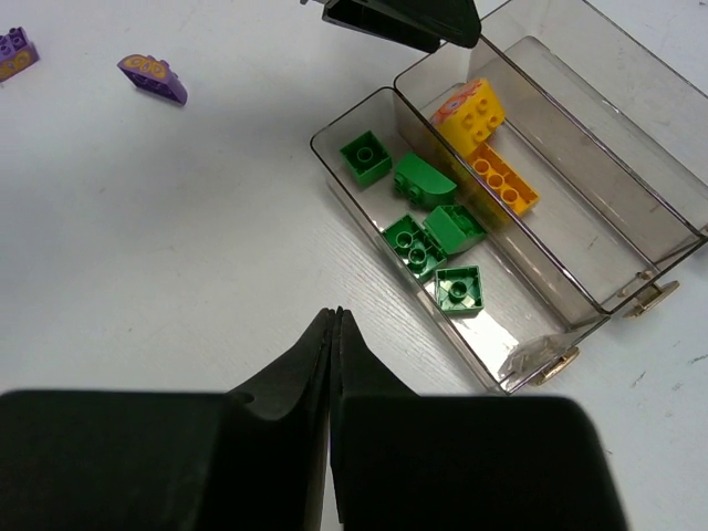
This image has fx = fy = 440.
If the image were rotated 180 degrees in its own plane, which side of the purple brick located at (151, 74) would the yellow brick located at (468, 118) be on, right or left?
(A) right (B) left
B
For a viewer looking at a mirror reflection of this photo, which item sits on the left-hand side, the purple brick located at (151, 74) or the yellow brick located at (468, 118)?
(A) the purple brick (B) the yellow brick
B
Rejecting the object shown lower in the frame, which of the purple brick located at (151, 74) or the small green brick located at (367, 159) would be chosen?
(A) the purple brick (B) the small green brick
A
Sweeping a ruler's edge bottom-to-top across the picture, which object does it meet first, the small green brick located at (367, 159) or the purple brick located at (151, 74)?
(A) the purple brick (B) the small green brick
B
